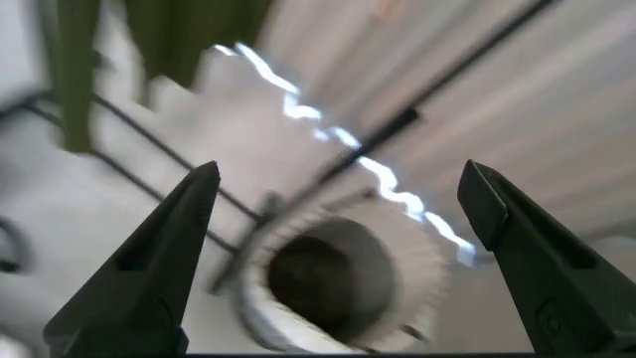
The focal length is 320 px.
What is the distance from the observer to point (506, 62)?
3.397ft

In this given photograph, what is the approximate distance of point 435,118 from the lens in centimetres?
127.0

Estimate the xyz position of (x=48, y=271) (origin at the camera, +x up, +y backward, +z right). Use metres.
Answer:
(-0.223, -0.742, -0.634)

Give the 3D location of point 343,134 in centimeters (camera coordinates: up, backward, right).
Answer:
(20.2, -150.8, 12.7)

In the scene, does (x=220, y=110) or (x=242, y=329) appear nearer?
(x=242, y=329)

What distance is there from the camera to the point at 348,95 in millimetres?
1313

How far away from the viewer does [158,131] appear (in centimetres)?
103.2

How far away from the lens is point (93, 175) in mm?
885

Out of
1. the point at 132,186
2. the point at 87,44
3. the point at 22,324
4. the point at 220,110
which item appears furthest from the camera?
the point at 220,110

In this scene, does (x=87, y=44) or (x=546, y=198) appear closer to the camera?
(x=87, y=44)

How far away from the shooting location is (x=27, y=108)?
2.793 ft

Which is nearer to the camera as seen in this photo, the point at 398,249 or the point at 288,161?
the point at 398,249

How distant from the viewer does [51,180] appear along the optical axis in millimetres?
827

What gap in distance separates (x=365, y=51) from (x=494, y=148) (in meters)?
0.626

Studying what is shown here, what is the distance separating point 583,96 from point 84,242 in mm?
1521

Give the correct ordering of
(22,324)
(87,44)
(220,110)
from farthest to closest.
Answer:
(220,110) → (22,324) → (87,44)

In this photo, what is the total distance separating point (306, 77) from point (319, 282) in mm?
838

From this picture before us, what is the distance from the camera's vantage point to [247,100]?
1300 mm

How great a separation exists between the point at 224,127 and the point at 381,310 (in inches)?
32.13

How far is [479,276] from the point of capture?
135.5 centimetres

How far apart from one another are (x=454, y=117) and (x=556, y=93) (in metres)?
0.326

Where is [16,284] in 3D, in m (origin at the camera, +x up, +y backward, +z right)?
(-0.241, -0.702, -0.671)

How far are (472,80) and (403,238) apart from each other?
635 millimetres
